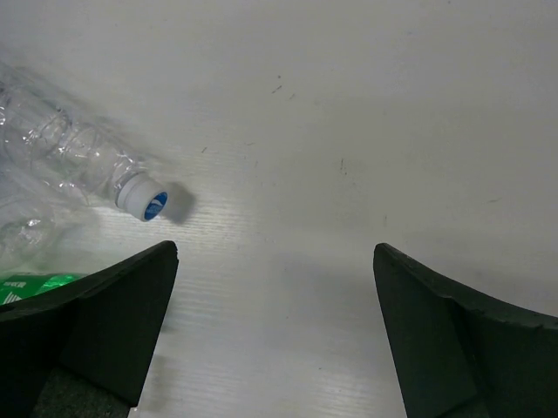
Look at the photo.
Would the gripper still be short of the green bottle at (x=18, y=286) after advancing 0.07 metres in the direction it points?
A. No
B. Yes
A. No
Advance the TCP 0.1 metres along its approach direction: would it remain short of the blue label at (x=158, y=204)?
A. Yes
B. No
B. No
